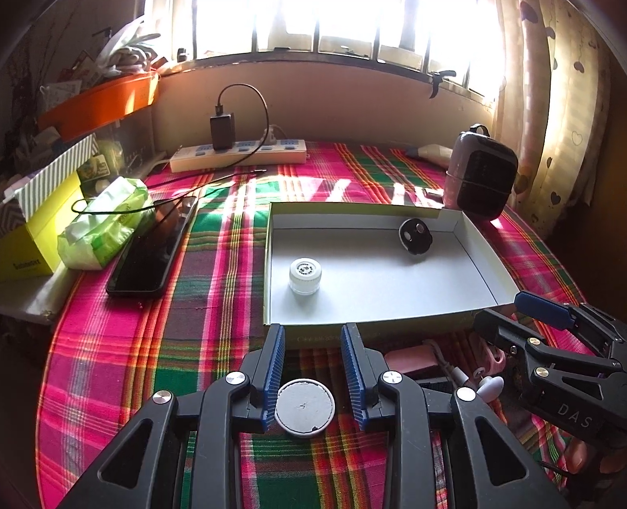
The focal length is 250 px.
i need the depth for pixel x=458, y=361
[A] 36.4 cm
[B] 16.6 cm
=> B
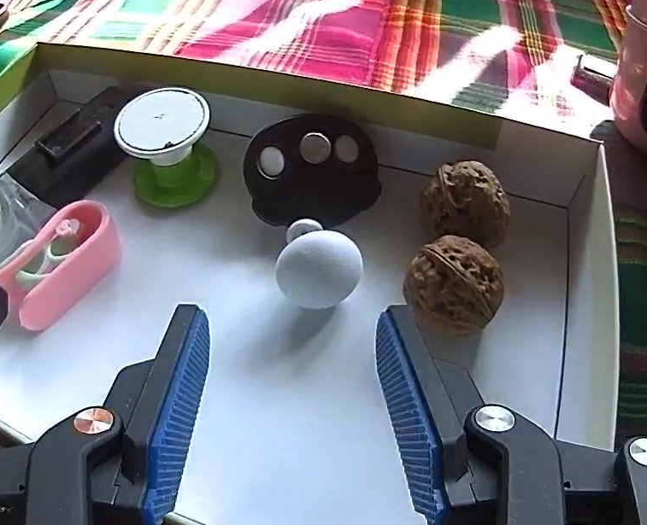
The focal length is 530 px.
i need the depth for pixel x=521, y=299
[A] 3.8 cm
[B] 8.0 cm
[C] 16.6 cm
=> C
